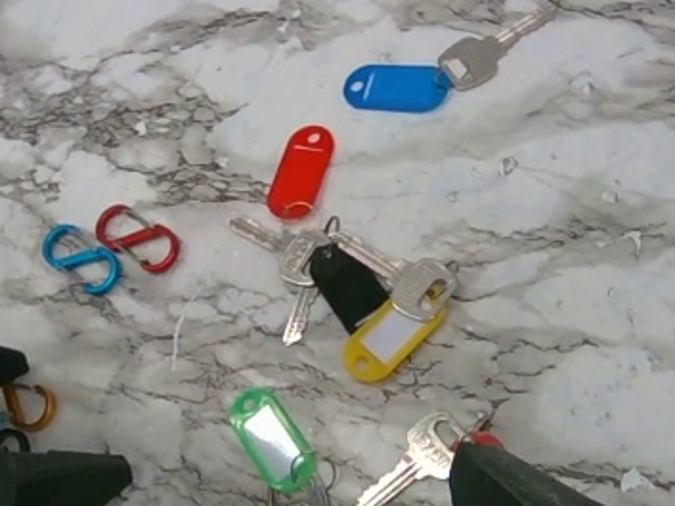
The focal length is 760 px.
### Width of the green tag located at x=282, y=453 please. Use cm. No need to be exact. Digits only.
2

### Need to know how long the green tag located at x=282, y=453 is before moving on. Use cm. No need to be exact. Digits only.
5

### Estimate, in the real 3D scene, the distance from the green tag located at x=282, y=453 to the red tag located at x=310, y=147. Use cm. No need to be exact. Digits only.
14

